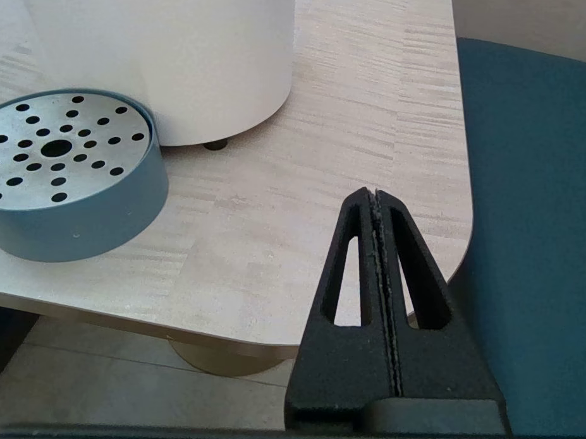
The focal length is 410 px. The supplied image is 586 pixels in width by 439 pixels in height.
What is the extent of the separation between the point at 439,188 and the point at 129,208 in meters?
0.23

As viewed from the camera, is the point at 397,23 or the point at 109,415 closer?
the point at 397,23

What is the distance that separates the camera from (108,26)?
0.26m

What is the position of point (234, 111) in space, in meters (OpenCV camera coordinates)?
(-0.045, -0.085, 0.325)

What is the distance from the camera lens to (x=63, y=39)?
28.2 cm

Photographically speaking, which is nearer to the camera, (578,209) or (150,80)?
(150,80)

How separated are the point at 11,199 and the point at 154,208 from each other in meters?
0.08

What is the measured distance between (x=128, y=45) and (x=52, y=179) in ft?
0.32

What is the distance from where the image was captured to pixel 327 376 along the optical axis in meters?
0.07

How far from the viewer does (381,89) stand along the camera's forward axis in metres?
0.41

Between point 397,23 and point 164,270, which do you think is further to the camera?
point 397,23

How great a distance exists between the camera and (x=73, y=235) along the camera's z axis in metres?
0.26

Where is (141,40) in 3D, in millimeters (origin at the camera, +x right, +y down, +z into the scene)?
(-97, -116, 269)

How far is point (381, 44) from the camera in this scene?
0.48 meters

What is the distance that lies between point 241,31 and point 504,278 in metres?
0.54

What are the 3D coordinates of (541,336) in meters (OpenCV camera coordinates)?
(0.356, 0.168, 0.543)

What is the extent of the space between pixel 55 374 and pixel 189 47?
101.9 centimetres

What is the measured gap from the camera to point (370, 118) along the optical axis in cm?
38.2

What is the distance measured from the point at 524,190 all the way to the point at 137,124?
70.1 cm

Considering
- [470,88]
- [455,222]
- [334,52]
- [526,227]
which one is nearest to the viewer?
[455,222]

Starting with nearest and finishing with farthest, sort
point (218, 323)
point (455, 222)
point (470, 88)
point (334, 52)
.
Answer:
1. point (218, 323)
2. point (455, 222)
3. point (334, 52)
4. point (470, 88)

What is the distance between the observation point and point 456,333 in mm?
77

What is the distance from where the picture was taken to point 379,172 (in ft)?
1.09
